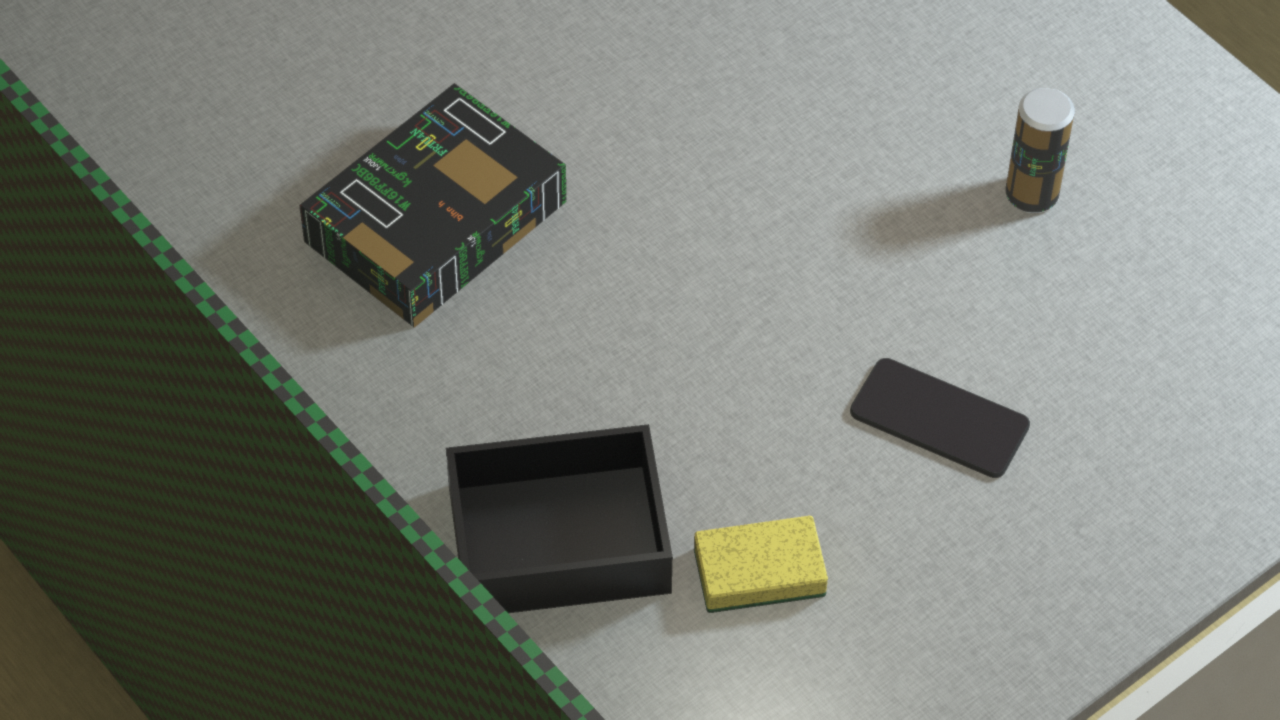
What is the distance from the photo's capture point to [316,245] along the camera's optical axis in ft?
9.956

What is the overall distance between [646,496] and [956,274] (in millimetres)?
397

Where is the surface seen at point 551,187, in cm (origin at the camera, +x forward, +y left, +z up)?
(304.1, 8.6, 16.7)

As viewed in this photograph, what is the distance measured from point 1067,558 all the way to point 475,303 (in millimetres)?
615

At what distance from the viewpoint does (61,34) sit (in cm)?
320.6

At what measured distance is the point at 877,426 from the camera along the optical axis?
2923 millimetres

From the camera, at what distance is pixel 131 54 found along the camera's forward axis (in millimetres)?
3191

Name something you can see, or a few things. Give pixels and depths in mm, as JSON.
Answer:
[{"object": "phone", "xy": [940, 417], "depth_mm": 2927}, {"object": "sponge", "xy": [760, 564], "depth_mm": 2807}]

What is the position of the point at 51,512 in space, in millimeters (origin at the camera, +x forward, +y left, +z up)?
(3478, 651, -169)

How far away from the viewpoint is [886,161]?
3.117 meters

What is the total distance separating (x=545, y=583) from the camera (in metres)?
2.777

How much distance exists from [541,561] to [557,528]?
0.038 meters

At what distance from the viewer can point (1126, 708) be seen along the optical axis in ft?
8.638

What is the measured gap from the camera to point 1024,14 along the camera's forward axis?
3.232m

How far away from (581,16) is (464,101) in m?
0.209

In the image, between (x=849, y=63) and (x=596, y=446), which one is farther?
(x=849, y=63)

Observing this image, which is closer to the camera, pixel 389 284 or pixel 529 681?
pixel 529 681

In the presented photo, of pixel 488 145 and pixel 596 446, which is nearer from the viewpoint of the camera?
pixel 596 446
